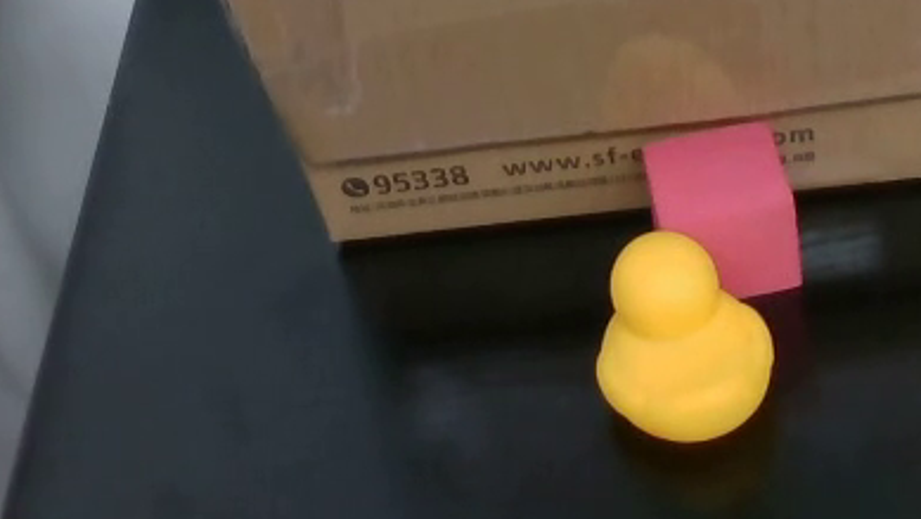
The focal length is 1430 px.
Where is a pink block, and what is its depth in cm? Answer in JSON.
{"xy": [723, 193], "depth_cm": 39.5}
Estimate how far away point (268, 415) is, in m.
0.404
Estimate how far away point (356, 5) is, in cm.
38.5
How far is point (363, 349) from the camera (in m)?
0.417
